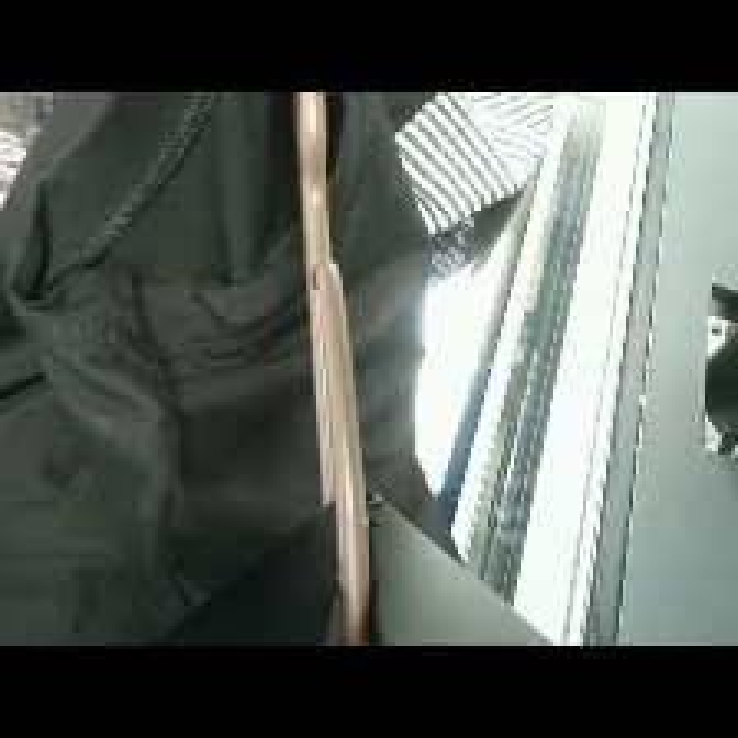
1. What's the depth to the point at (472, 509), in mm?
432
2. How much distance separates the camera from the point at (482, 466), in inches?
17.6
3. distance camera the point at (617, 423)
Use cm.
48.2
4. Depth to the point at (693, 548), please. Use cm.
44.1
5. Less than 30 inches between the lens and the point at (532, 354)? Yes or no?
yes
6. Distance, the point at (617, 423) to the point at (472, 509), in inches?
4.6
